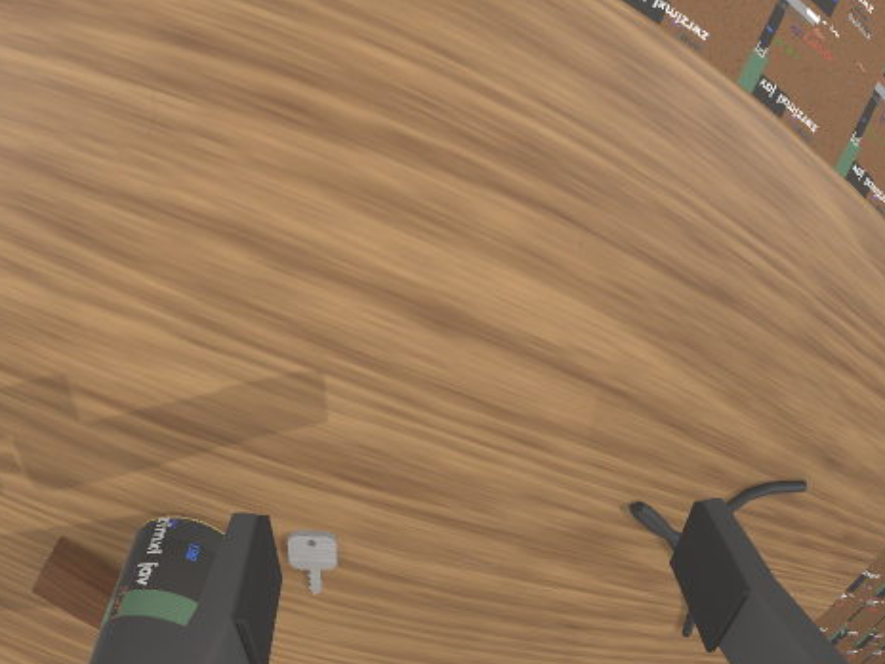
Test item: indicate whether the block is located left or right of the gripper.
left

Test item: indicate whether the can is located left or right of the gripper.
left

Test item: indicate whether the key is located left or right of the gripper.
left

